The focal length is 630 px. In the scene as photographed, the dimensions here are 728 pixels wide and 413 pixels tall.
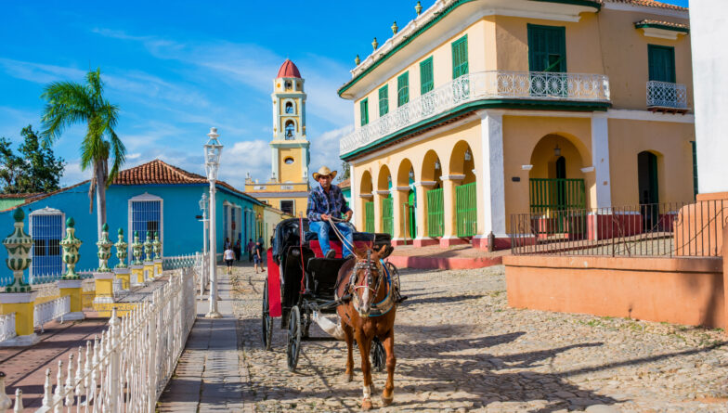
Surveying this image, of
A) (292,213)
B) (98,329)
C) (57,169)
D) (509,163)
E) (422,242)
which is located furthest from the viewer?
(292,213)

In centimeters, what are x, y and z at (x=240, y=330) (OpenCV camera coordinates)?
(-200, 201, 1021)

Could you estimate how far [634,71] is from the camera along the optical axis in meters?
20.1

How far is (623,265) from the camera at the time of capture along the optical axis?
8.58 meters

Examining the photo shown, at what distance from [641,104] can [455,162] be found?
610 centimetres

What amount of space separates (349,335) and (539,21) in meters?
15.5

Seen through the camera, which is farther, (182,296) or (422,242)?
(422,242)

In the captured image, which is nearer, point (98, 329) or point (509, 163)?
point (98, 329)

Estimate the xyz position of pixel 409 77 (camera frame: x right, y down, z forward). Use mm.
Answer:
(1699, -4870, 23859)

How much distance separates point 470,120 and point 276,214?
41230mm

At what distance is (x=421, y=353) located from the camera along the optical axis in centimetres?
789

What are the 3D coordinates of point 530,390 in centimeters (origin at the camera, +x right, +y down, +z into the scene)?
(158, 174, 600)

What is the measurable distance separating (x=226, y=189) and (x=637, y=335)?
27.3 metres

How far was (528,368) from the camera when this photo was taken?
687 cm

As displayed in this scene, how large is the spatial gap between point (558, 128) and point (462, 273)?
595 cm

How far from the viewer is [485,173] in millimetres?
18531

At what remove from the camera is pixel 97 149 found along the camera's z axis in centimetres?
2417

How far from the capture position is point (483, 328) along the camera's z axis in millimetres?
9328

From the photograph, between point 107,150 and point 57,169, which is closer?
point 107,150

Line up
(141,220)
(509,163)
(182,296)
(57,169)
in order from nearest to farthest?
(182,296), (509,163), (141,220), (57,169)

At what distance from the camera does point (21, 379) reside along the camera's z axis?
21.7 ft

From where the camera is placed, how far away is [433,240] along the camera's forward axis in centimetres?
2239

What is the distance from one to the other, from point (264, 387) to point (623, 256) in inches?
212
